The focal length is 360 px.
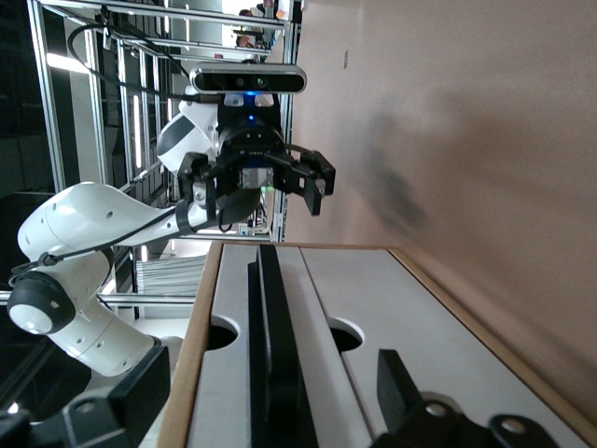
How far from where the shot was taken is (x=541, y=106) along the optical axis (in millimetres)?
213

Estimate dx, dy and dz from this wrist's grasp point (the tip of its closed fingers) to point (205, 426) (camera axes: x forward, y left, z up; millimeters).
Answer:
(-18, 28, -22)

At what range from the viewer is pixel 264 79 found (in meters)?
0.35

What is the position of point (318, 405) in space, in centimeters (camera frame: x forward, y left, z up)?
(16.1, -0.8, -8.1)

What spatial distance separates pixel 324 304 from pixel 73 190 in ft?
1.39

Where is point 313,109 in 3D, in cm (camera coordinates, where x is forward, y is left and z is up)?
(98.0, -3.5, 31.5)

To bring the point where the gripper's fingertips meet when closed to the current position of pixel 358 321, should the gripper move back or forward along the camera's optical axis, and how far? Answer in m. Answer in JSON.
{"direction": "forward", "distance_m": 0.073}

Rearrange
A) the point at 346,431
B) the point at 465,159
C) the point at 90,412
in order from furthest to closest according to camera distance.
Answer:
the point at 465,159 > the point at 346,431 > the point at 90,412

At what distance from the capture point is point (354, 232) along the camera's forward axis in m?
0.56

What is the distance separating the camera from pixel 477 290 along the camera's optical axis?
26.5 cm

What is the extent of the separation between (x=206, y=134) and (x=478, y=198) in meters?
0.29

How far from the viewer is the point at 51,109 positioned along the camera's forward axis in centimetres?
185.7

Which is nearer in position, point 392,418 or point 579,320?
point 392,418

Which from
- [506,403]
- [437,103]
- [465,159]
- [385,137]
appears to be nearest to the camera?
[506,403]

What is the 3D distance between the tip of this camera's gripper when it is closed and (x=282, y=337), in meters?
0.009

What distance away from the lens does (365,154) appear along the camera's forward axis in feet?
1.75

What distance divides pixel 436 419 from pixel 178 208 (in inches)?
16.85

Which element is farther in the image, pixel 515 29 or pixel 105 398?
pixel 515 29

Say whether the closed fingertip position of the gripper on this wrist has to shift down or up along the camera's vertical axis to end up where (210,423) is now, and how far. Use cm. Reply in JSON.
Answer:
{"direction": "down", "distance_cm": 2.2}

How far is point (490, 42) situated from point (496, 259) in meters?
0.16

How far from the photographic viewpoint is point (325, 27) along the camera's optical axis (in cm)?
88.3

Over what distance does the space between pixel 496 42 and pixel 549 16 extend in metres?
0.05

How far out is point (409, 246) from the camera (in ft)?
1.24

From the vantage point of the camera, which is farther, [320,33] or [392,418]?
[320,33]

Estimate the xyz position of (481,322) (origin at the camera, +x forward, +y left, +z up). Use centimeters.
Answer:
(25.7, -12.9, -6.9)

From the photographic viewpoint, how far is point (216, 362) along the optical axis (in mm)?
184

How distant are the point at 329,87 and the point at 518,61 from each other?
606 mm
